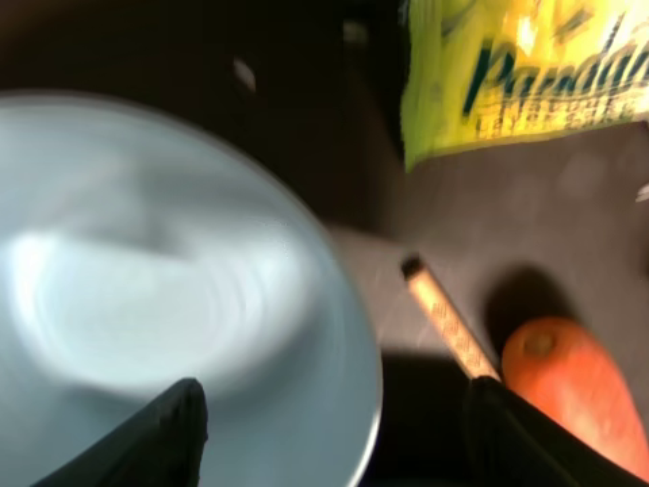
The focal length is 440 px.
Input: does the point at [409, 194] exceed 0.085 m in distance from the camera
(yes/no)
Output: Yes
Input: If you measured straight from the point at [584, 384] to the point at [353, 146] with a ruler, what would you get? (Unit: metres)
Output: 0.089 m
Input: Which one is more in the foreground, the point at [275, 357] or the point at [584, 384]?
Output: The point at [584, 384]
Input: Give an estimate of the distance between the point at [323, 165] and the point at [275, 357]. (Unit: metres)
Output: 0.063 m
